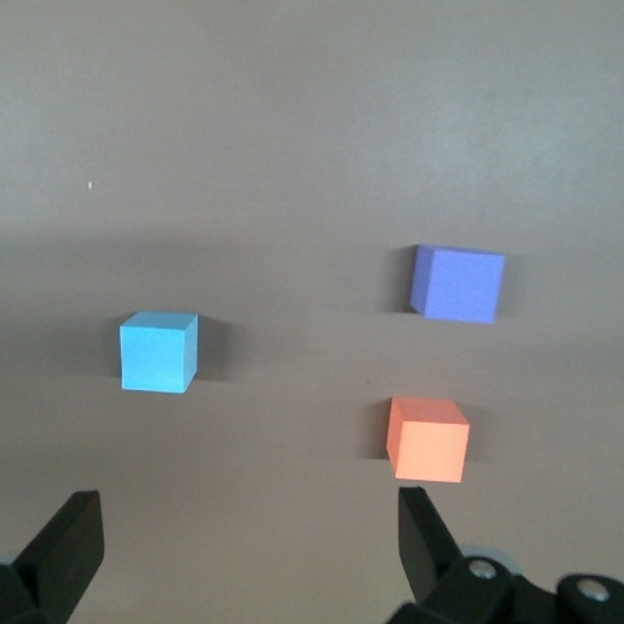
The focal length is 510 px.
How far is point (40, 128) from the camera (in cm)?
46.7
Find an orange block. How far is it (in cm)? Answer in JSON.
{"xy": [427, 429], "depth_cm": 46.1}
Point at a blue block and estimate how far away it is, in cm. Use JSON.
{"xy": [157, 341], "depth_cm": 44.7}
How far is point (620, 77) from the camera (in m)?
0.44
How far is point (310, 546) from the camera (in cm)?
56.6
